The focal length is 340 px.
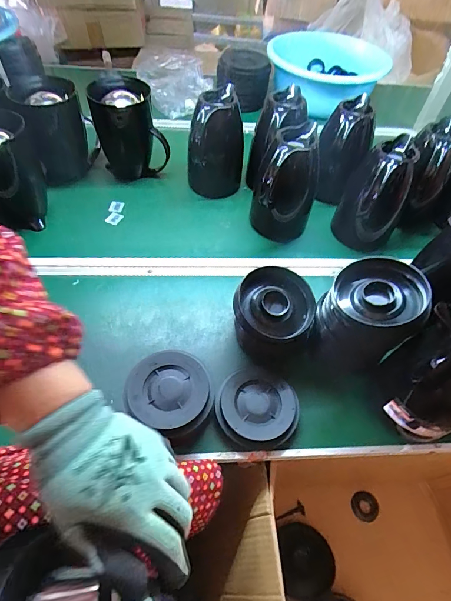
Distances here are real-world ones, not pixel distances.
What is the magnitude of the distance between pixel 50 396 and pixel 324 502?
770 mm

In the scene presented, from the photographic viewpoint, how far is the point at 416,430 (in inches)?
18.65

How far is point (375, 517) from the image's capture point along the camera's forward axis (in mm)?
789

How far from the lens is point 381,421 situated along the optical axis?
52.2 cm

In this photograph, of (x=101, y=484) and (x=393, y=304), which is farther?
(x=393, y=304)

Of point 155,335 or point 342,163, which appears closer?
point 155,335

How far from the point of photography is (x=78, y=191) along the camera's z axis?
793mm

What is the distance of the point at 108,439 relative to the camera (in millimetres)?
256

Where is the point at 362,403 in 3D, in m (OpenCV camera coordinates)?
(0.211, 0.158, 0.531)

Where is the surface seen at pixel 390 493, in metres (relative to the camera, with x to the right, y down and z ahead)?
(0.380, 0.445, 0.793)

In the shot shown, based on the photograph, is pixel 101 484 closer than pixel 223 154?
Yes

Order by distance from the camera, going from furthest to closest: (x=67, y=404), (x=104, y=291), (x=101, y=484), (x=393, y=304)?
(x=104, y=291) → (x=393, y=304) → (x=67, y=404) → (x=101, y=484)

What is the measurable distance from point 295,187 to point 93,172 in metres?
0.487

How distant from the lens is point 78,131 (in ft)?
2.466

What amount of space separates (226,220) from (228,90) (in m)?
0.266

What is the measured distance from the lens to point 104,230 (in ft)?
2.504

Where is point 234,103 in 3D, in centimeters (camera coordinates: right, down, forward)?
(1.8, -40.9, 71.7)

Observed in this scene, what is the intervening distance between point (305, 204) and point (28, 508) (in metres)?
0.673

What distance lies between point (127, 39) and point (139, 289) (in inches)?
65.55

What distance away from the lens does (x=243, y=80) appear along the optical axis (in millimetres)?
1011

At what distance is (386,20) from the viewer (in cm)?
151.2

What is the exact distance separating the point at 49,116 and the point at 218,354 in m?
0.593

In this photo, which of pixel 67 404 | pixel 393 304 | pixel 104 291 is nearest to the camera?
pixel 67 404
